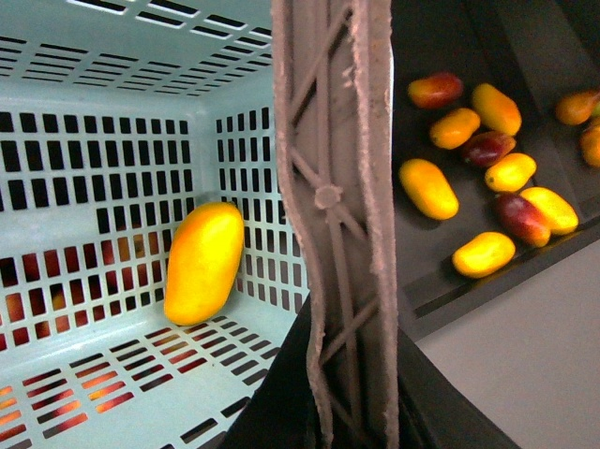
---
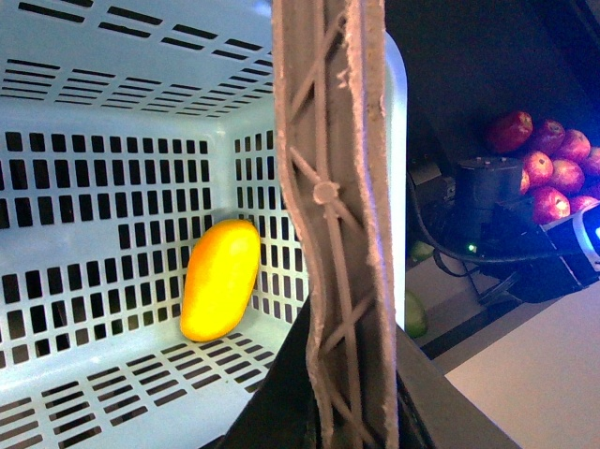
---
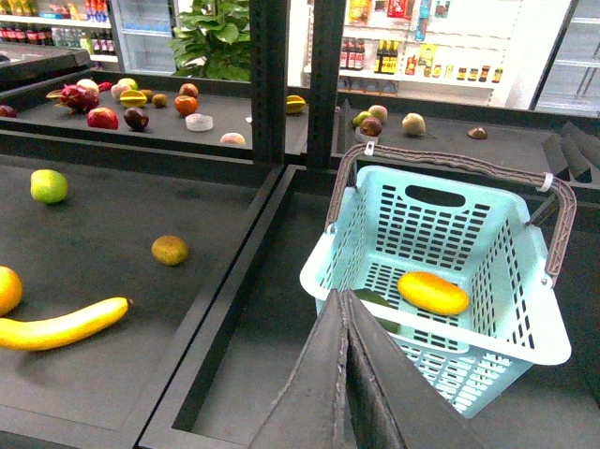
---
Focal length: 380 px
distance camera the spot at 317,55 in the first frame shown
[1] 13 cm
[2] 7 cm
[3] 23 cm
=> [2]
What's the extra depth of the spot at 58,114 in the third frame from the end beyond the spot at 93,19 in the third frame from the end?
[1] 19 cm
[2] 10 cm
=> [2]
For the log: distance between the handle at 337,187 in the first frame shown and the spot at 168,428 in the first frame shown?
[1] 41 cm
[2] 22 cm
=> [2]
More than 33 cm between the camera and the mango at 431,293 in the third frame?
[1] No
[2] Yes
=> [2]
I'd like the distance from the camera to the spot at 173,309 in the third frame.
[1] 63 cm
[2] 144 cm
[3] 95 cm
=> [1]
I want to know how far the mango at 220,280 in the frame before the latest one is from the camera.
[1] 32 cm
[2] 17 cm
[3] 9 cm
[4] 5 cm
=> [1]
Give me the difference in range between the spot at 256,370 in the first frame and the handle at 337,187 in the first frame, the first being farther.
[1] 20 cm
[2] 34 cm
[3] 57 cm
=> [1]
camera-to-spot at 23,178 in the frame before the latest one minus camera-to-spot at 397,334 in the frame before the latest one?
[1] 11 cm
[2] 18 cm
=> [2]
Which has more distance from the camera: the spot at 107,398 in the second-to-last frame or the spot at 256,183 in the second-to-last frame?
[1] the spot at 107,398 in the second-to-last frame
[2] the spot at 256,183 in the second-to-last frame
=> [2]
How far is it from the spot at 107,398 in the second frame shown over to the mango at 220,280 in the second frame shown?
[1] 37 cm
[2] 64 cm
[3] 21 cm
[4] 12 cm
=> [4]
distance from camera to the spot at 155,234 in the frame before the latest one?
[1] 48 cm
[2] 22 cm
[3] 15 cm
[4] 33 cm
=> [4]
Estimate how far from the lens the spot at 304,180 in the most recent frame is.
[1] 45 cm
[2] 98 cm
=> [2]
